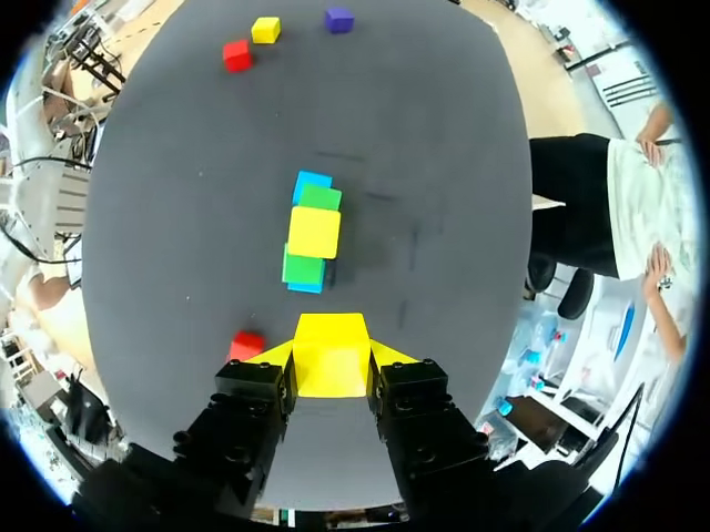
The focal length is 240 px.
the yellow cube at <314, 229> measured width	30 mm
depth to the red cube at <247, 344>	208 mm
